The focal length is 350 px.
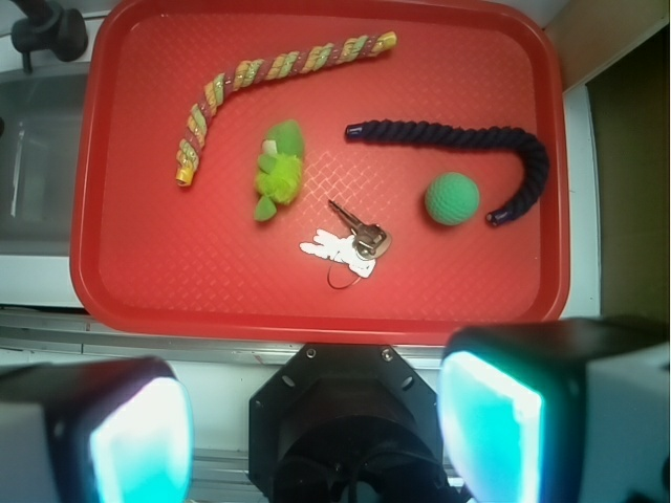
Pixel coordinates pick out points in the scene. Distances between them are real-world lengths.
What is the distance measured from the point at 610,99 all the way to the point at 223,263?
0.380 metres

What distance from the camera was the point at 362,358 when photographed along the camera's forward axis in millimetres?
269

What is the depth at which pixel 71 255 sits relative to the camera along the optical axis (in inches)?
10.47

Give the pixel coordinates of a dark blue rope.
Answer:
(472, 143)

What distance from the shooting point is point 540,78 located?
29.4cm

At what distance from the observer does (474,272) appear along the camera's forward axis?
11.18 inches

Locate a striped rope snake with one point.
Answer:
(253, 79)

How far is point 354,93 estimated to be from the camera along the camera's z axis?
291mm

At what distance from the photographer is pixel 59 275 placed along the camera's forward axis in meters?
0.282

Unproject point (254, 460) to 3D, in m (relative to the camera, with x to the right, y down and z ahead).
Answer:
(-0.050, 0.158, 0.261)

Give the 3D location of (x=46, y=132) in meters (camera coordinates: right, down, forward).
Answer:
(-0.242, -0.111, 0.288)

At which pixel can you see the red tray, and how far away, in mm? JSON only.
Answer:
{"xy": [316, 310], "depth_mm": 279}

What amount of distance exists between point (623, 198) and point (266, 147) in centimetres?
31.3

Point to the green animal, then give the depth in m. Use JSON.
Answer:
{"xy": [278, 169], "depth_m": 0.247}

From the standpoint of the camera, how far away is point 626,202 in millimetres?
282

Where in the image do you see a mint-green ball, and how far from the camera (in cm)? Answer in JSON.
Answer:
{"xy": [453, 199], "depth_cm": 25.1}

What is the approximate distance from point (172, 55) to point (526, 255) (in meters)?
0.351

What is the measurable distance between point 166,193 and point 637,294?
0.406 m

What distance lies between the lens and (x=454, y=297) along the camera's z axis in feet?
0.927
